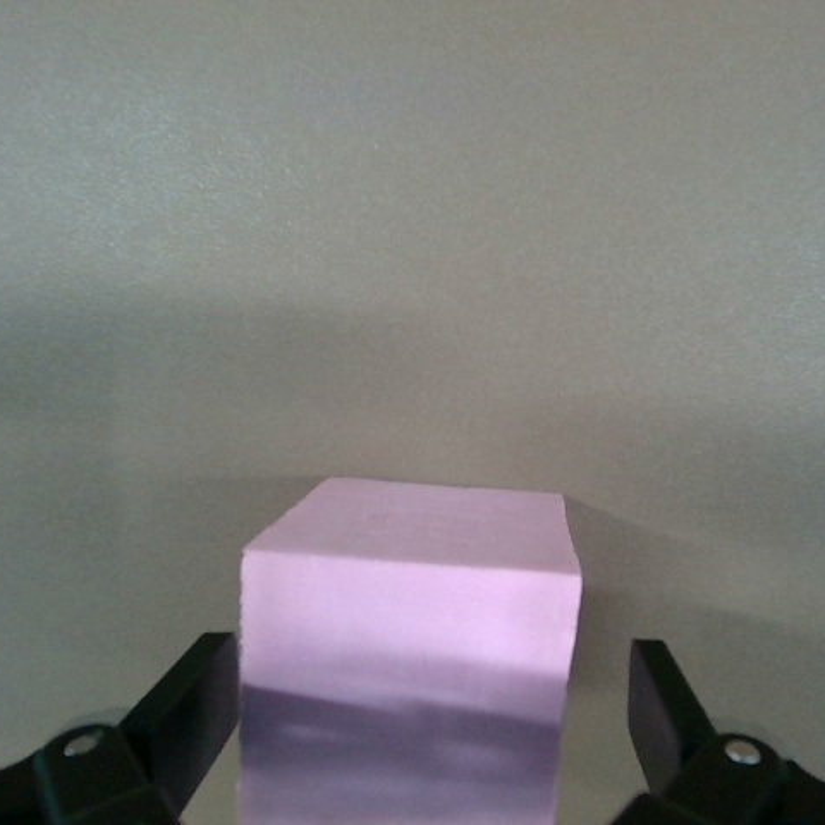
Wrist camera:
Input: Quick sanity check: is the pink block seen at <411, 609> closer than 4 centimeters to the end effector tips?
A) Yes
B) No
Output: B
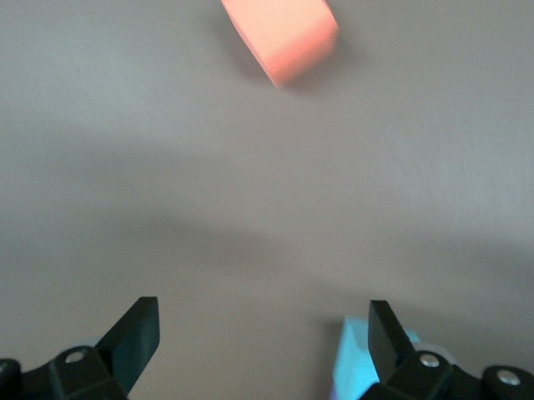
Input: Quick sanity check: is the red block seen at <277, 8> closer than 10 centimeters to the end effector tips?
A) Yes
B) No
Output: B
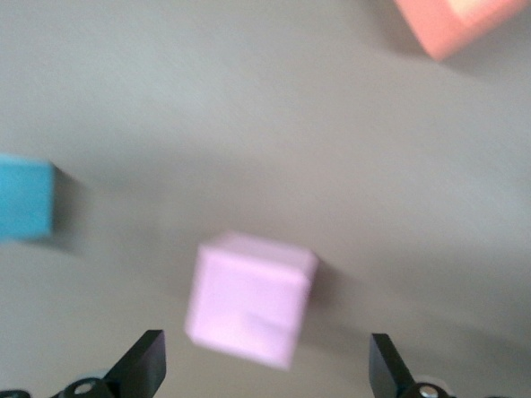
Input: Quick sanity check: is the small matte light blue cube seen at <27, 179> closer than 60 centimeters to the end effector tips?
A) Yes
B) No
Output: A
